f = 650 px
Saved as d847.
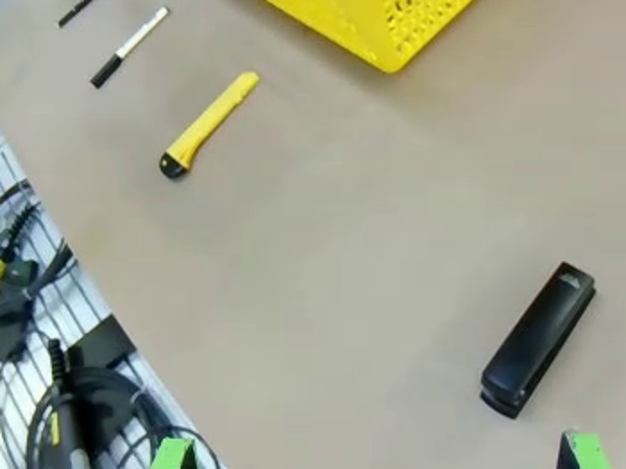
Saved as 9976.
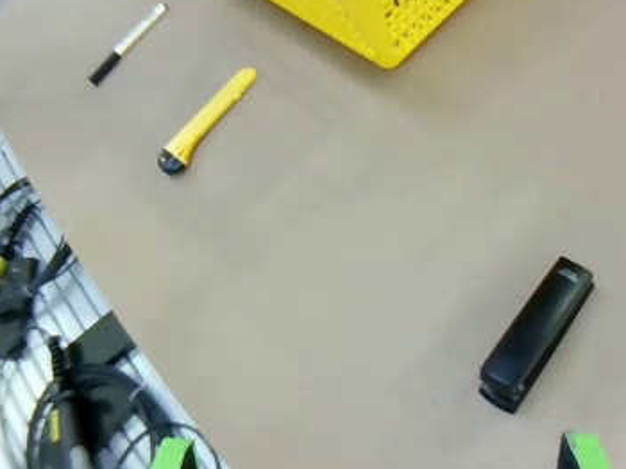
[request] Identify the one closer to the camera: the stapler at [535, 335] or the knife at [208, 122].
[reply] the stapler
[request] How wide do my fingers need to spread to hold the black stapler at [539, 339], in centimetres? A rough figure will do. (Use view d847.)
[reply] 3 cm
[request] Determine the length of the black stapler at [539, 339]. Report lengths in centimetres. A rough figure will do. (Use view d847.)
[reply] 12 cm
